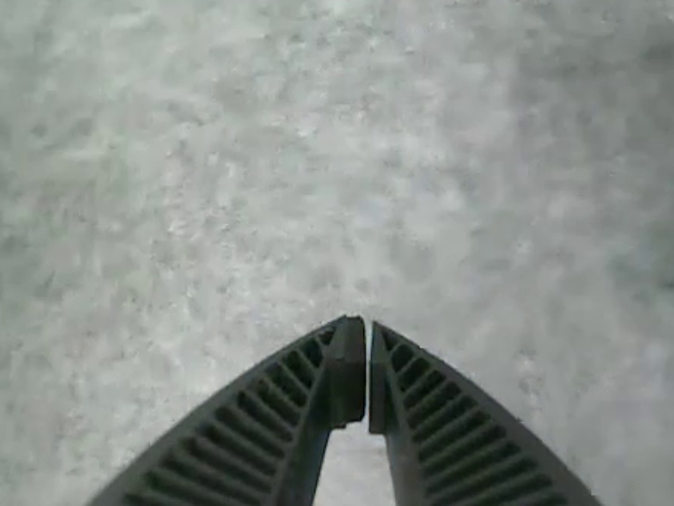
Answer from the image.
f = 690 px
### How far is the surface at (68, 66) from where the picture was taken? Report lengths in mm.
267 mm

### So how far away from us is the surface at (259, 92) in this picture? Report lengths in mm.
255 mm

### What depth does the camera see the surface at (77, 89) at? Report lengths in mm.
267 mm

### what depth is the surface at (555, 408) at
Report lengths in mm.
250 mm

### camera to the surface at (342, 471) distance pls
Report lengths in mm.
263 mm

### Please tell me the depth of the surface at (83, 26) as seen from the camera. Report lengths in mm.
264 mm

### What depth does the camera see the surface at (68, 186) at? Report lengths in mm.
272 mm

